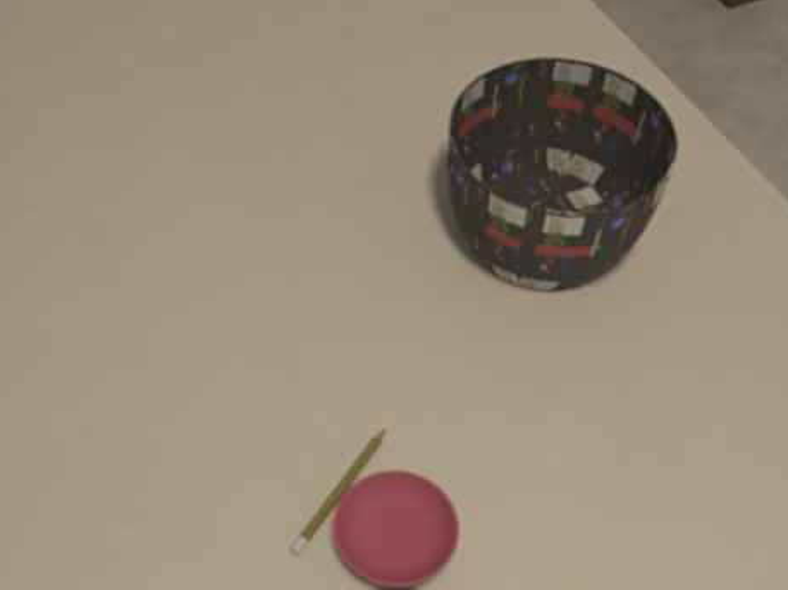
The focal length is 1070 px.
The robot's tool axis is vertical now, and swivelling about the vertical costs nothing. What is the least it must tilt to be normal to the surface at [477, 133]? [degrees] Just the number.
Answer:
81
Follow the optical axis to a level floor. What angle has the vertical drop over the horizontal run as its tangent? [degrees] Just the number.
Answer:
52
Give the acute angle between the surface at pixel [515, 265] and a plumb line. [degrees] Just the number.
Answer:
13
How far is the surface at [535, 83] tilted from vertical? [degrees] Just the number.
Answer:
2
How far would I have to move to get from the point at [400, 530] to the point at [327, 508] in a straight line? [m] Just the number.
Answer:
0.06
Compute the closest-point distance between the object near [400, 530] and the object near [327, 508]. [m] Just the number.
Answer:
0.01
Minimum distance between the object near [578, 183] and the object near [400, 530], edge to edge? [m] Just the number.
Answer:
0.21
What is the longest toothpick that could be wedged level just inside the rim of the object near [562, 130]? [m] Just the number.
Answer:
0.19
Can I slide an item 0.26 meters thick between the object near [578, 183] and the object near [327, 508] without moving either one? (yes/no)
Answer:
No.
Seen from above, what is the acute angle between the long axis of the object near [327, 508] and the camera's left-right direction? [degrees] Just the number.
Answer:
58
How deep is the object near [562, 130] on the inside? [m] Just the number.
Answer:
0.12
